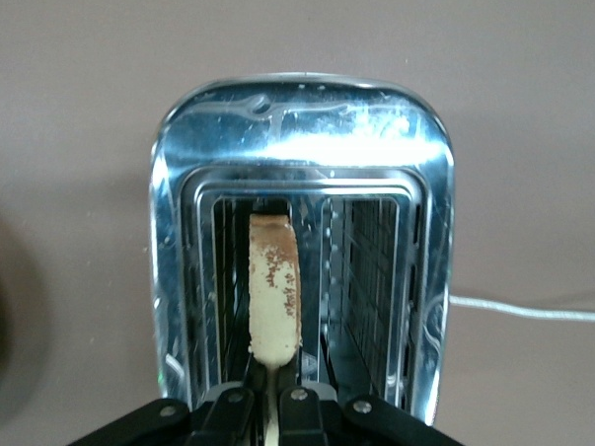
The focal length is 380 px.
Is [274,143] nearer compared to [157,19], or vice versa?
[274,143]

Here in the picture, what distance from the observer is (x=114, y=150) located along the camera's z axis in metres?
0.344

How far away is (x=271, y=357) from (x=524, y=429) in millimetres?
426

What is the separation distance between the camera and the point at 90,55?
328mm

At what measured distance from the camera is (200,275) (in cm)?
18.7

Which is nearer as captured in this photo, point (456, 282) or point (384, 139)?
point (384, 139)

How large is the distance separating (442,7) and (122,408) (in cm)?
49.4

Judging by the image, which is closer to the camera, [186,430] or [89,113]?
[186,430]

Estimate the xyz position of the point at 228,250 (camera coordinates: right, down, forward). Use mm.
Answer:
(-36, 14, 198)

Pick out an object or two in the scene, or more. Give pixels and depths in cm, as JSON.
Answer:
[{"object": "toast", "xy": [275, 284], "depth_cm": 14.6}]

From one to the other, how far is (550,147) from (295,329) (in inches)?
13.61

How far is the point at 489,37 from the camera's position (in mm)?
341

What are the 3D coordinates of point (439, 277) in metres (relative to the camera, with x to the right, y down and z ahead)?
(0.074, 0.028, 0.197)

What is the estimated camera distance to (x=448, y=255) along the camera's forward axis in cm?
19.5

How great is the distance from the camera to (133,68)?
332 millimetres

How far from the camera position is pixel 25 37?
323 mm

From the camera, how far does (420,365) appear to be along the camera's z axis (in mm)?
205

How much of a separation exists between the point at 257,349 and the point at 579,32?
40.4 centimetres
